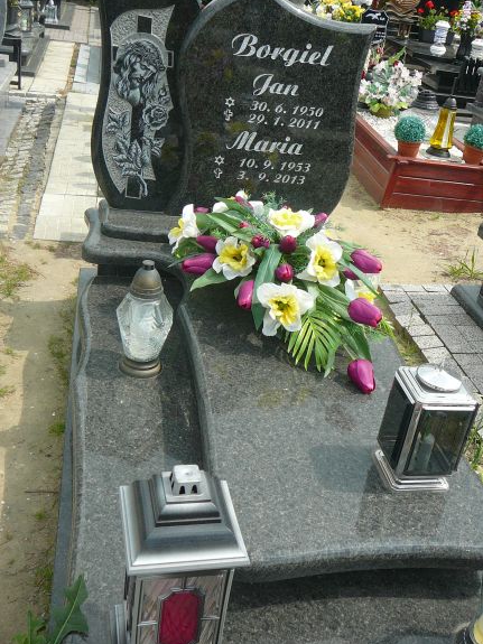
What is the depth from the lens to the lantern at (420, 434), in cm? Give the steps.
Opposite edges: (428, 364), (428, 490)
True span parallel to the image plane: about 27.6 cm
Span in the image = 490 - 364 = 126 px
Focal length: about 730 px
Depth = focal length * true span / span in the image = 730 * 27.6 / 126 = 159.9 cm
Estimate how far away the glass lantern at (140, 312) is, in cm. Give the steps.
Opposite edges: (143, 260), (152, 376)
True span parallel to the image plane: about 30.9 cm
Span in the image = sqrt((152 - 143)^2 + (376 - 260)^2) = 116 px
Depth = focal length * true span / span in the image = 730 * 30.9 / 116 = 194.5 cm
